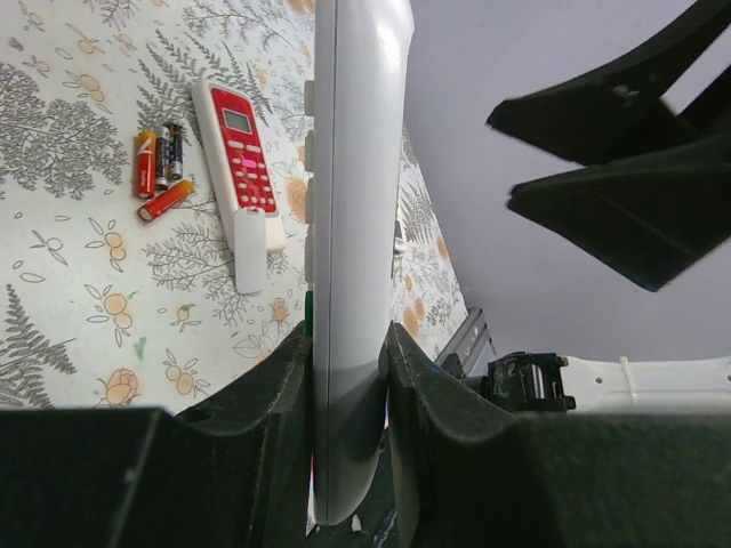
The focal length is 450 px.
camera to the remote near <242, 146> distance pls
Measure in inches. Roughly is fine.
Roughly 13 in.
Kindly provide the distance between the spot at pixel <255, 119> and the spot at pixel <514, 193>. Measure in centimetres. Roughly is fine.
Roughly 24 cm.
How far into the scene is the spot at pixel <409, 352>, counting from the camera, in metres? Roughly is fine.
Roughly 0.11 m.
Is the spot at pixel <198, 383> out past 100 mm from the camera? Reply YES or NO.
YES.
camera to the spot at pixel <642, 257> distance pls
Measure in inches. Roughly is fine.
Roughly 8 in.
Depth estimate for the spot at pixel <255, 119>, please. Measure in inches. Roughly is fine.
Roughly 14 in.
